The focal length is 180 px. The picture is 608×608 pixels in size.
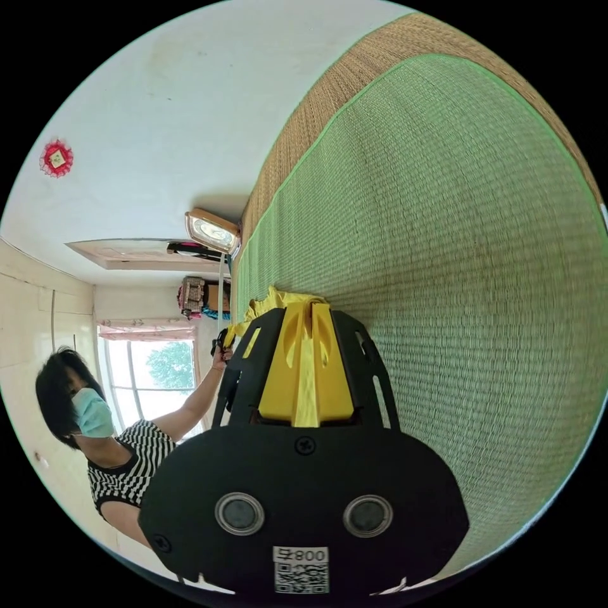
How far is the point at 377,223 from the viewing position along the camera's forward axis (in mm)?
156

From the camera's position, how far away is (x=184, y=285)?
2.080m

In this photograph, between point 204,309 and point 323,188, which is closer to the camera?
point 323,188

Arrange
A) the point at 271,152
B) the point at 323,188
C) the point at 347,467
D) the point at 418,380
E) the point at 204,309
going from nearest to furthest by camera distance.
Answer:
the point at 347,467 → the point at 418,380 → the point at 323,188 → the point at 271,152 → the point at 204,309

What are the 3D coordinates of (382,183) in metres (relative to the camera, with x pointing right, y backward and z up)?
(0.075, -0.145, 0.125)

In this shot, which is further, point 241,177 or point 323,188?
point 241,177

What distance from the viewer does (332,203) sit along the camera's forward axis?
21.6cm

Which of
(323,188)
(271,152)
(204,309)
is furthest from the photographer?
(204,309)

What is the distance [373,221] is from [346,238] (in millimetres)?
43

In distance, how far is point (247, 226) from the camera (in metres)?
0.767

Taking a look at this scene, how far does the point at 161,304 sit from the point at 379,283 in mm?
3423

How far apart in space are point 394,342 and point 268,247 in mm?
419

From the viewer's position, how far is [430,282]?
0.115 m

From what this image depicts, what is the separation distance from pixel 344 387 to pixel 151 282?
3.293 m

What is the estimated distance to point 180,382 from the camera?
8.854 ft

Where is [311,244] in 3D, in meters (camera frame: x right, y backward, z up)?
(0.007, -0.267, 0.099)

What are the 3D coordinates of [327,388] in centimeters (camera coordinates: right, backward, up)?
(0.8, -6.8, -3.3)

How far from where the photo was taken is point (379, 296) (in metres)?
0.160

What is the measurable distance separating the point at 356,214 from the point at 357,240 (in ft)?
0.103

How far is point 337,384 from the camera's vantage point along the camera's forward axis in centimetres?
6.9

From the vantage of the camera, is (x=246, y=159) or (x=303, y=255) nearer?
(x=303, y=255)

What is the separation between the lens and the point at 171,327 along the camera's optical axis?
97.66 inches

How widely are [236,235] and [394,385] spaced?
998 mm
